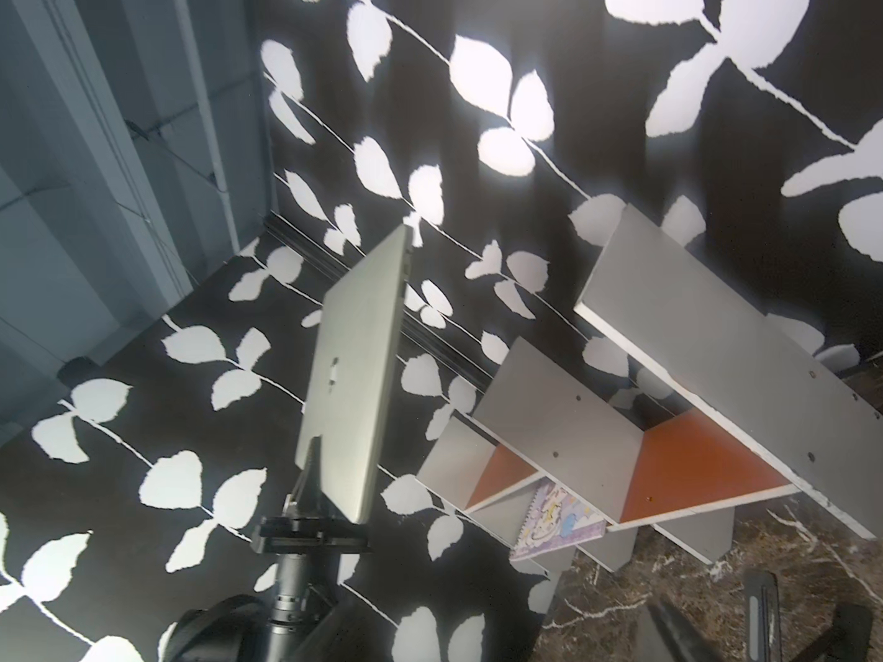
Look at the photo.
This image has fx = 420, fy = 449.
For the next grasp on the laptop located at (352, 388), shift left or shift right? -> left
How far ahead of your fingertips is the laptop located at (352, 388), counting only the way the gripper faces in cm? -> 23.9 centimetres
